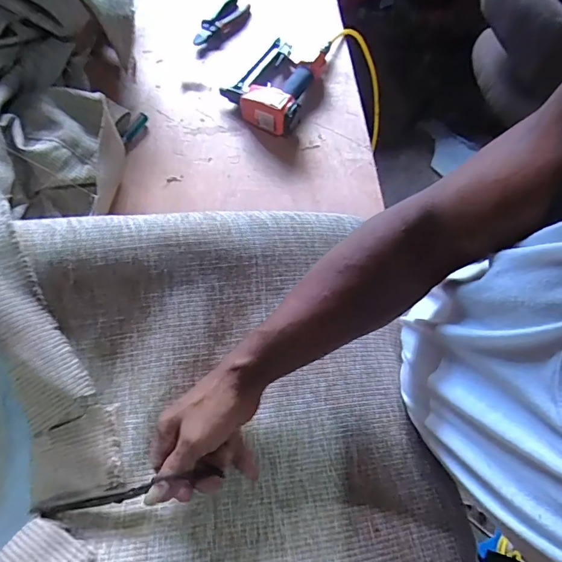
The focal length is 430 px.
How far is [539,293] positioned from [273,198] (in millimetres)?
542

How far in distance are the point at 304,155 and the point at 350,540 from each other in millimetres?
610

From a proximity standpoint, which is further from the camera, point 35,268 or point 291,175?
point 291,175

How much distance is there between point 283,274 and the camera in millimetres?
509

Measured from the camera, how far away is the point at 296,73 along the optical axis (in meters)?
0.79

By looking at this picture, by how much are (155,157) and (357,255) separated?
515 millimetres

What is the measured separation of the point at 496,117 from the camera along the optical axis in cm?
118.0

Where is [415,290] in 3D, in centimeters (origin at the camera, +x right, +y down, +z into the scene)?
(12.5, 0.9, 39.7)

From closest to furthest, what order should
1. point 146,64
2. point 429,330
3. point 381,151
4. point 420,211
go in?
point 420,211
point 429,330
point 146,64
point 381,151

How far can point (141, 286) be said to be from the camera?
0.48 m

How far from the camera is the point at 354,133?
0.80m

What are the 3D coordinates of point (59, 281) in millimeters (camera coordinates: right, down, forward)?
(-237, 1, 458)

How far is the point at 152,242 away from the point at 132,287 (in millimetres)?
55

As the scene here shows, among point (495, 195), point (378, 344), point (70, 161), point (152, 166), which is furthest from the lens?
point (152, 166)

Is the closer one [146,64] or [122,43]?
[122,43]

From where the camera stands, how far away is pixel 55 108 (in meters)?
0.69

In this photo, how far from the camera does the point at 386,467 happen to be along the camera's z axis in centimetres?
46.3

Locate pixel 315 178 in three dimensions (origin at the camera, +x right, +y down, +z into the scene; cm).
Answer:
(6.1, -18.0, 75.1)

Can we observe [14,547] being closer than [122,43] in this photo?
Yes

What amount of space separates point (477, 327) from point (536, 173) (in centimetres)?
11.6

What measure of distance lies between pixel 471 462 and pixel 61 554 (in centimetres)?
36.8

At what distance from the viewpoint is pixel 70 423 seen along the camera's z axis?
1.462 feet

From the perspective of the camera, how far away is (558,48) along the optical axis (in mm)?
885
